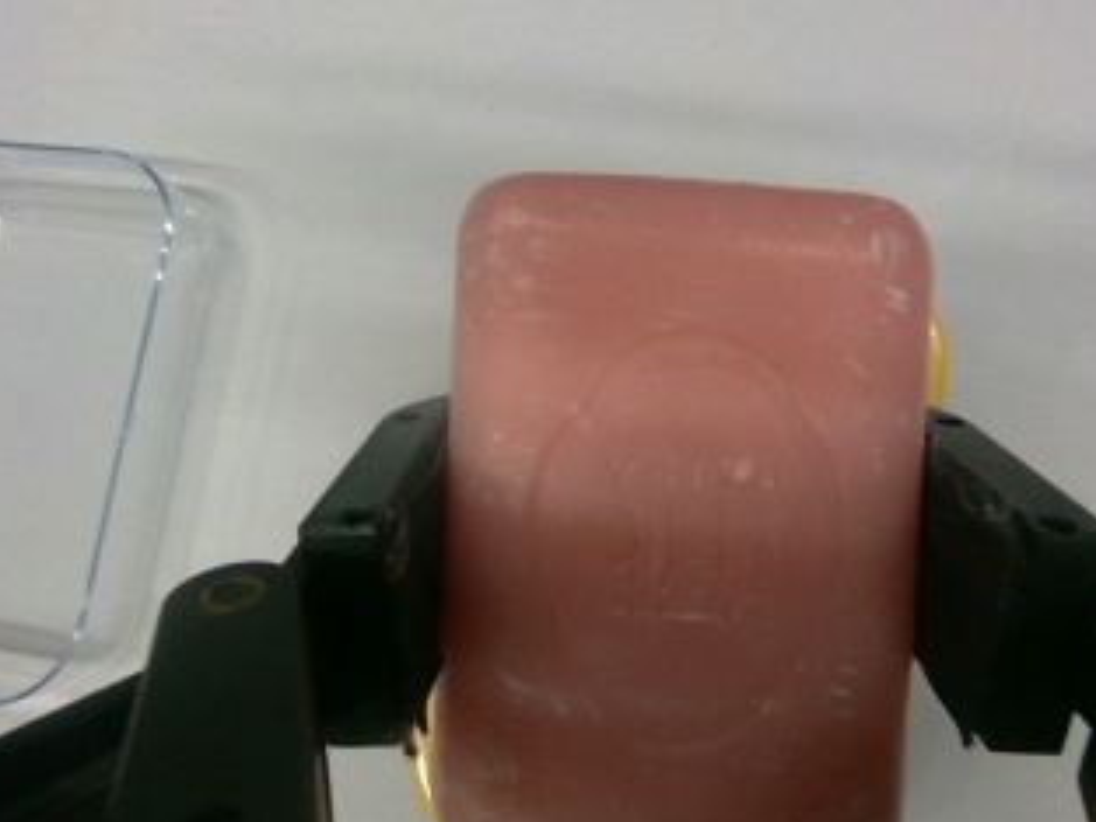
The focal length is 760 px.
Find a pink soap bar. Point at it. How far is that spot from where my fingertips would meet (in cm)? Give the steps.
Where the fingertips would meet: pixel (650, 477), depth: about 11.2 cm
Pink soap bar: pixel (691, 337), depth: about 7.2 cm
Forward = object depth - fingertip depth = 7.2 - 11.2 = -4.0 cm
Right of the fingertips: about 0.1 cm
Down from the fingertips: about -1.6 cm
Total distance = sqrt(forward^2 + right^2 + down^2) = sqrt((-4.0)^2 + 0.1^2 + (-1.6)^2) = 4.3 cm
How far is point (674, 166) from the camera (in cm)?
20.0
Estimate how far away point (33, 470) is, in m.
0.208
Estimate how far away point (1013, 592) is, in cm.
6.4
